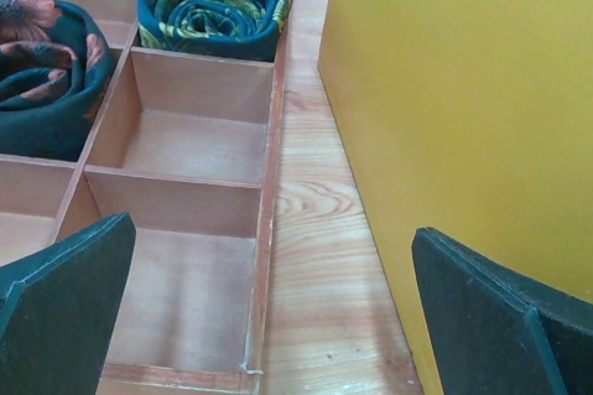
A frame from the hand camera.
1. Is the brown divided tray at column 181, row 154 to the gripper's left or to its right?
Left, I think.
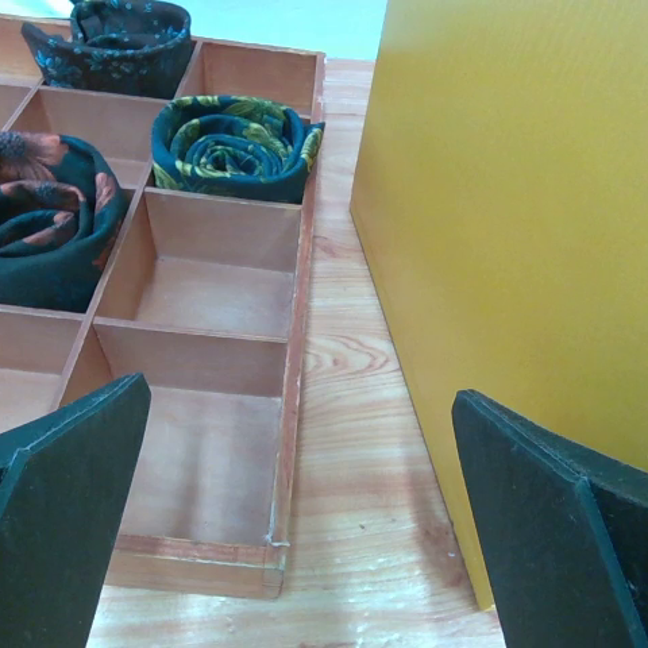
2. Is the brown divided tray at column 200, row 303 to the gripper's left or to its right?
Left, I think.
